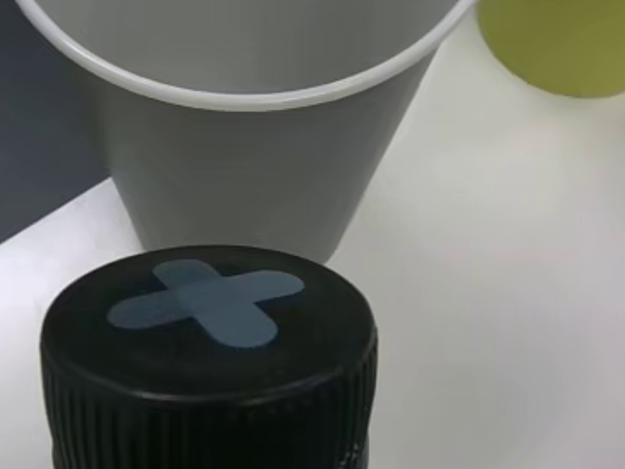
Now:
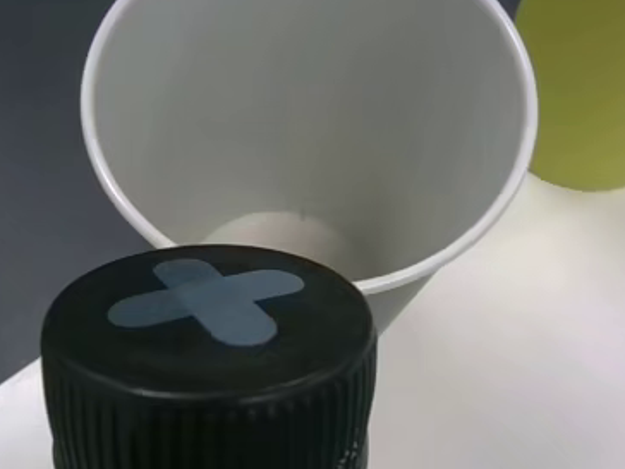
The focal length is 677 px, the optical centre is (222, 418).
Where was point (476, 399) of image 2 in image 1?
[447, 309]
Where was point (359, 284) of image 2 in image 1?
[288, 98]
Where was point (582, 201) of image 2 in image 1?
[571, 108]
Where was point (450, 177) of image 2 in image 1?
[414, 33]
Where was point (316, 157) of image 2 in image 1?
[282, 40]
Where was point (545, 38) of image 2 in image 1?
out of view
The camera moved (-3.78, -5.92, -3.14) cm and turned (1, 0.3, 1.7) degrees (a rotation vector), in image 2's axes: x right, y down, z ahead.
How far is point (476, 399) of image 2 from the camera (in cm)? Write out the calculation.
Same point in image 1: (447, 309)
Lens distortion: small
Without the rotation = (447, 309) rotated by (-1, -0.3, -1.7) degrees = (439, 315)
Parallax in y = 315 - 399 = -84 px
Pixels from centre = 315 - 418 = -103 px
Depth = (focal length × move down - pixels from centre × move ahead) / parallax = (677 × (-5.92) - (-103) × (-3.14)) / (-84) = (-4007.84 - 323.42) / (-84) = -4331.26 / (-84) = 51.6 cm
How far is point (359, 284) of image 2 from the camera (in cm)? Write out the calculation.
Same point in image 1: (288, 98)
Lens distortion: small
Without the rotation = (288, 98) rotated by (-1, -0.3, -1.7) degrees = (275, 111)
Parallax in y = 111 - 284 = -173 px
Pixels from centre = 111 - 418 = -307 px
Depth = (focal length × move down - pixels from centre × move ahead) / parallax = (677 × (-5.92) - (-307) × (-3.14)) / (-173) = (-4007.84 - 963.98) / (-173) = -4971.82 / (-173) = 28.7 cm
